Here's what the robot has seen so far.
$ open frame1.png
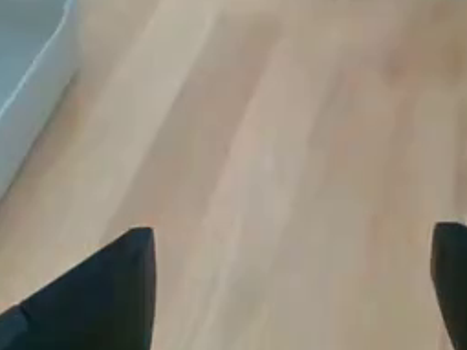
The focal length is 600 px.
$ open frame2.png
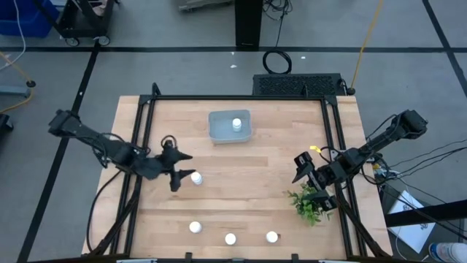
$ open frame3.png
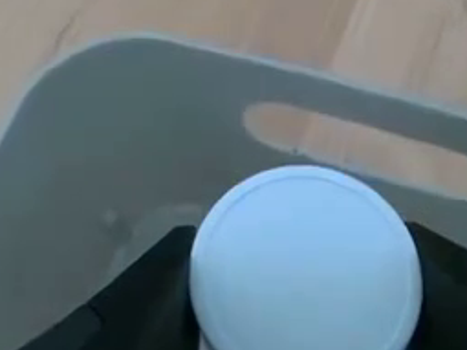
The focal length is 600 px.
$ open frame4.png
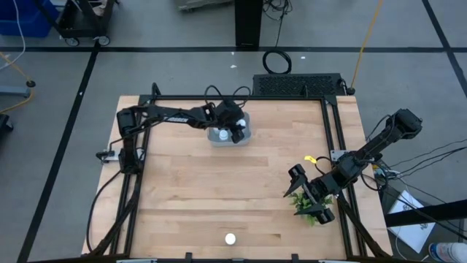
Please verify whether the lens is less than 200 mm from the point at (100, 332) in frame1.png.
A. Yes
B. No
A.
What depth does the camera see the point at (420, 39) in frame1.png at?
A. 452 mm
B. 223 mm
A.
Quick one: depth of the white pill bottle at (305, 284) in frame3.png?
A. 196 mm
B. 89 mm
B.
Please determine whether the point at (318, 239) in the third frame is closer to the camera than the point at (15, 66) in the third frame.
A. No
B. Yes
B.
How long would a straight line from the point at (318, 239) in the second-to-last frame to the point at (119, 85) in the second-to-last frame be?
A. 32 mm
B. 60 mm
B.
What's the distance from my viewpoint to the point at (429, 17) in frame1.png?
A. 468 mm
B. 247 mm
A.
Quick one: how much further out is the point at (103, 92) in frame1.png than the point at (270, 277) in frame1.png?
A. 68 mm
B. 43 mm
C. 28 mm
A.
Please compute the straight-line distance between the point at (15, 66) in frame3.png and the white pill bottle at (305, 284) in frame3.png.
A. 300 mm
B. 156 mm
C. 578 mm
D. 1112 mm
B.
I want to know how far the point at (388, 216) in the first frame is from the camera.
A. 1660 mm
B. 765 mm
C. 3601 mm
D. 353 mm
D.
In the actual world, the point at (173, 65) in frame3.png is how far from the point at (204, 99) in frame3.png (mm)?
15 mm
